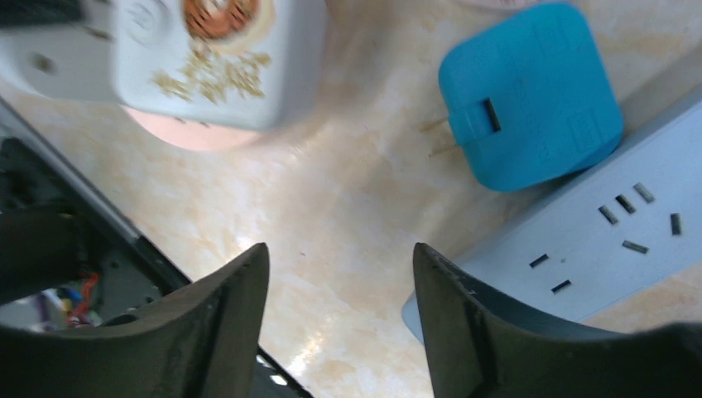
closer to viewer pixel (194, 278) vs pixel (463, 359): pixel (463, 359)
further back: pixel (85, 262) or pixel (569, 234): pixel (85, 262)
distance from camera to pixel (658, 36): 0.134 m
